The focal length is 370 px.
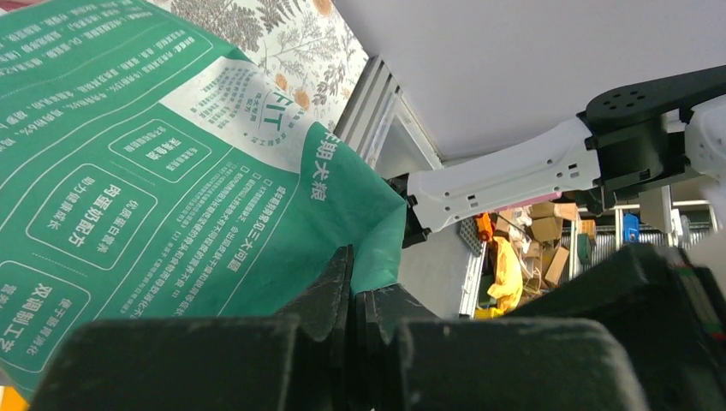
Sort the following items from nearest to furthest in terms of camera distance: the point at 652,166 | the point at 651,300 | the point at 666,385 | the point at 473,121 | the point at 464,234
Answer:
the point at 666,385 < the point at 651,300 < the point at 652,166 < the point at 473,121 < the point at 464,234

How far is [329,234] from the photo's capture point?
0.507 feet

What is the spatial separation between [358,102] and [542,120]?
35.5 centimetres

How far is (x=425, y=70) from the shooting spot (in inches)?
26.64

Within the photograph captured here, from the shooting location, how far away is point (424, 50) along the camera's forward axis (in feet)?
2.104

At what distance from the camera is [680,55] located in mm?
529

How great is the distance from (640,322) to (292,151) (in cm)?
17.2

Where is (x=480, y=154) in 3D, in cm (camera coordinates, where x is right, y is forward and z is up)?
(25.8, 82.0, 12.2)

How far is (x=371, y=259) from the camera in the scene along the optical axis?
11.8 cm

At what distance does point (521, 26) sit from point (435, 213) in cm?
35.1

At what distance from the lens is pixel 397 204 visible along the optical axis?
0.484 ft

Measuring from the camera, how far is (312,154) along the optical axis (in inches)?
6.27

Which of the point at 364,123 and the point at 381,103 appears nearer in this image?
the point at 364,123

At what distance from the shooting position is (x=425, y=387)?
30mm

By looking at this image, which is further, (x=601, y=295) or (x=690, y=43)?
(x=690, y=43)

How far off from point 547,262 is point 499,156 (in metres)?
3.284

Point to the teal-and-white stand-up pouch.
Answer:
(163,163)

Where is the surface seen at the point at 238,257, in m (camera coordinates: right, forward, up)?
(-0.049, 0.143, -0.019)
